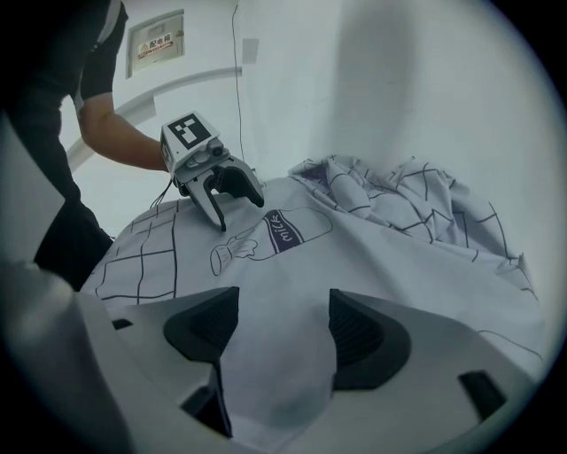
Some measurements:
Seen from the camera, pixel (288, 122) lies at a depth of 52.9 cm.
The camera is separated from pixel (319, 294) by 11.1 cm.
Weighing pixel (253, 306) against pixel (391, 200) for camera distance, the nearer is pixel (253, 306).
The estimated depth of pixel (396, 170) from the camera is 21.2 cm.
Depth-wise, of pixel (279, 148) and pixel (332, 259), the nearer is pixel (332, 259).
